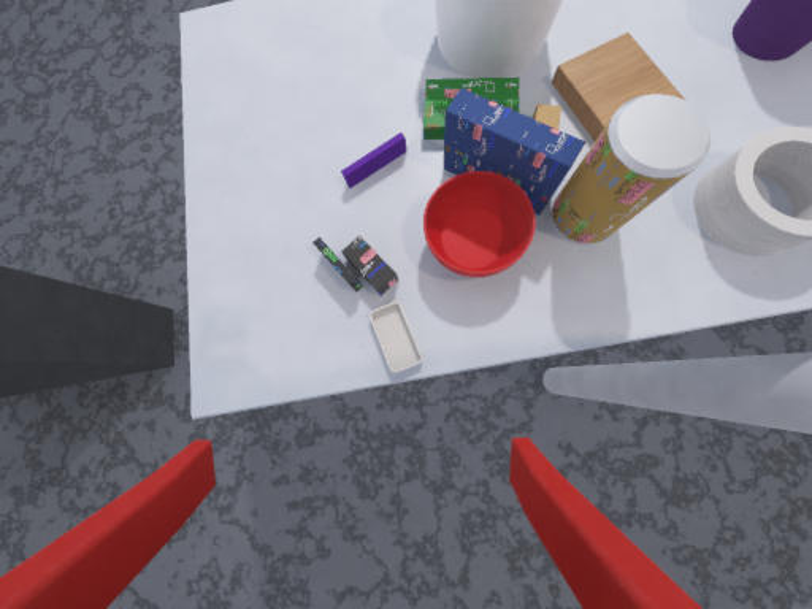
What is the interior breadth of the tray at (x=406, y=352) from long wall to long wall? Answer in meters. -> ~0.030m.
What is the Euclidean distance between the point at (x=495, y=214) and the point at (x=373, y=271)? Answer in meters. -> ~0.141m.
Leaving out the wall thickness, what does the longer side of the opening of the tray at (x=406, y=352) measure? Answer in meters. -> ~0.062m.
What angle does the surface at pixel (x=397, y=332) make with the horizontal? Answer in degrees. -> ~1 degree.
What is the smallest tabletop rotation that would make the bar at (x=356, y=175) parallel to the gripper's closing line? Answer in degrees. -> ~34 degrees.
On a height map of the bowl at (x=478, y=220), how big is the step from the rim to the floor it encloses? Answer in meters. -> ~0.039m.
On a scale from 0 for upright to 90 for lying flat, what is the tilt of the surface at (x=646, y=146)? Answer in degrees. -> ~90 degrees.
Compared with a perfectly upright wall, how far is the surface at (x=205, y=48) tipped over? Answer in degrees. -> ~90 degrees.
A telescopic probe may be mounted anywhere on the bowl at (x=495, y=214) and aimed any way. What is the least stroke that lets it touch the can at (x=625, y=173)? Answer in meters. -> ~0.033m.
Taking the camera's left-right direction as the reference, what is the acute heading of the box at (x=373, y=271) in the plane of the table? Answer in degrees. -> ~48 degrees.
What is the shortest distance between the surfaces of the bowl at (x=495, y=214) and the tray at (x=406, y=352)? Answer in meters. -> ~0.056m.
